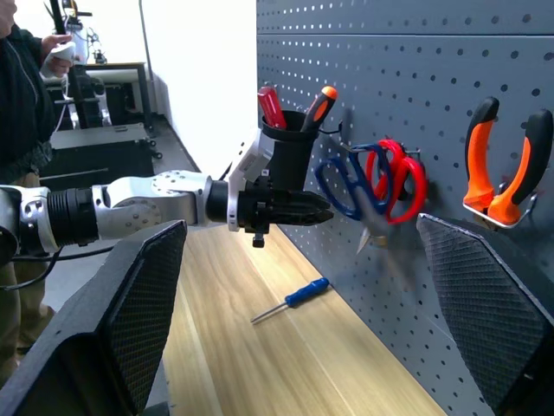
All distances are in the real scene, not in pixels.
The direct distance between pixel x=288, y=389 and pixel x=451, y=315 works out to 38.4 centimeters.
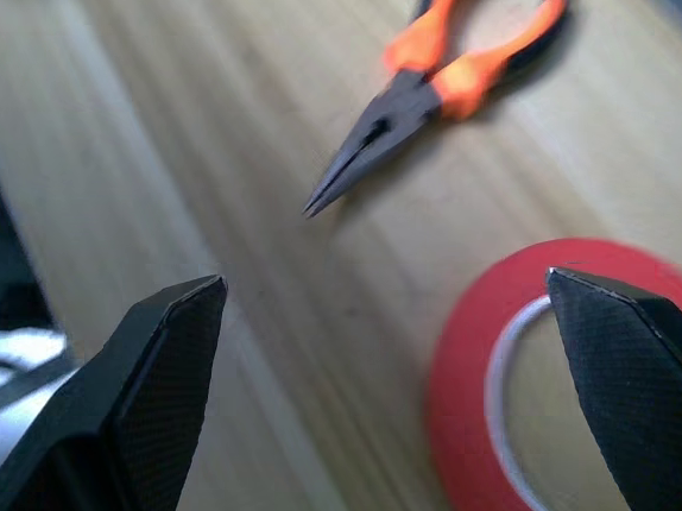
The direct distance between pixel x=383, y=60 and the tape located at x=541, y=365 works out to 13.9 centimeters.
